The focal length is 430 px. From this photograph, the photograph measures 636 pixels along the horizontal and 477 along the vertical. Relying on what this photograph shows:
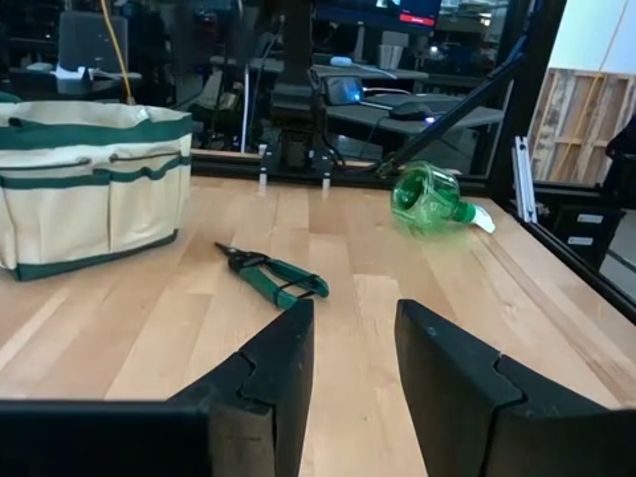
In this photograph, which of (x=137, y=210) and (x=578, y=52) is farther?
(x=578, y=52)

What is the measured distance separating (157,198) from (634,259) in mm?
3198

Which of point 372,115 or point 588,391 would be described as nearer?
point 588,391

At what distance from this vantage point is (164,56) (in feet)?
8.61

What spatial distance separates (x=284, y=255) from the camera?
50.5 centimetres

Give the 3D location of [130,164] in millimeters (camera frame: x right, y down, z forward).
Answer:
(-186, -73, 422)

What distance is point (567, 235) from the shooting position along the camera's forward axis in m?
0.80

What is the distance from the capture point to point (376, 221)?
0.63 meters

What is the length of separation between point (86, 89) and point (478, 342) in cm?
234.8

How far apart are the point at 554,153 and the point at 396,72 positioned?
2.51 meters

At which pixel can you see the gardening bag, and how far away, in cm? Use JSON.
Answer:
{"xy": [65, 179], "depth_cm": 38.2}

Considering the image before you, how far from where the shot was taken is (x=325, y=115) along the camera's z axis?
2.375ft

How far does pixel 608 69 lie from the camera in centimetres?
309.9

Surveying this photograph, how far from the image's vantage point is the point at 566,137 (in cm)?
339.5

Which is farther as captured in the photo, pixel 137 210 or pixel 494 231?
pixel 494 231

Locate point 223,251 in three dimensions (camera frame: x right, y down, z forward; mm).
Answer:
(-109, 15, 493)

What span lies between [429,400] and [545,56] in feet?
2.47

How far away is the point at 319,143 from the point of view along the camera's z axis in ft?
2.40
